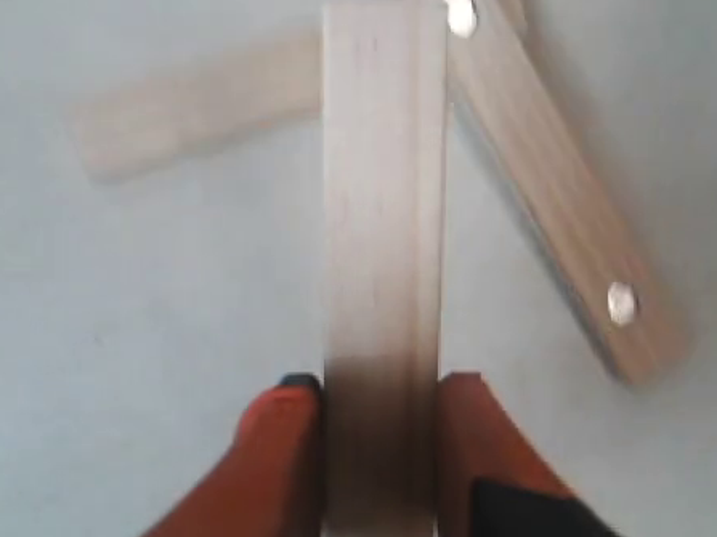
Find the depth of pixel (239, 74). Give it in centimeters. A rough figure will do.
18 centimeters
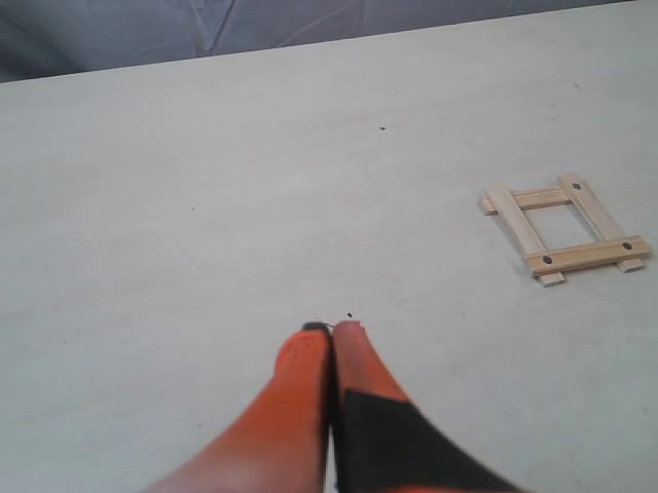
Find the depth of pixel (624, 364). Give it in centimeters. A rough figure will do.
37 centimeters
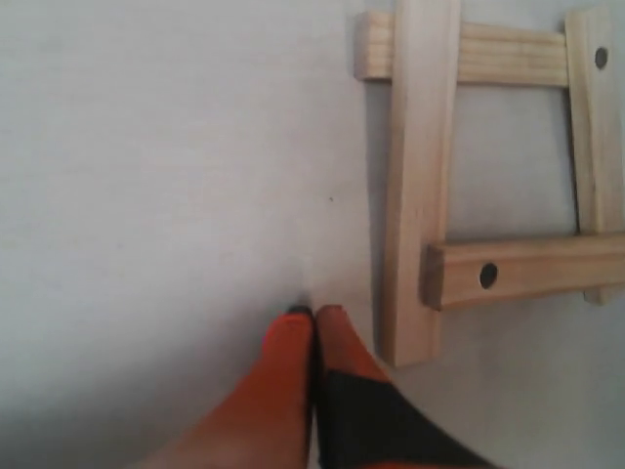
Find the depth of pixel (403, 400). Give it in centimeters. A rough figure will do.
8 centimeters
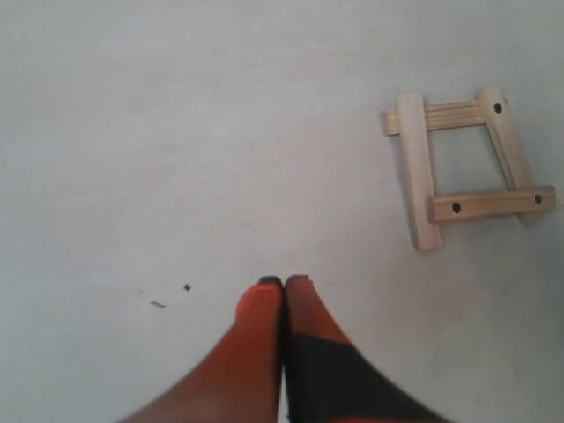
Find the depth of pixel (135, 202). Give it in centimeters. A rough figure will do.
25 centimeters
